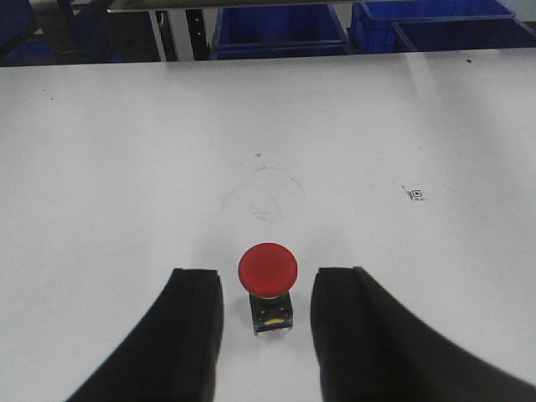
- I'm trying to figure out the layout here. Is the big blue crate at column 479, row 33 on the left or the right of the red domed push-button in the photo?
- right
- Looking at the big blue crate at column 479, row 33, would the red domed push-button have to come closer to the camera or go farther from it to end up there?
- farther
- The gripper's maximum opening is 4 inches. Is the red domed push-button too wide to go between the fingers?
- no
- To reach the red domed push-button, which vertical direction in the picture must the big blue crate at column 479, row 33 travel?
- down
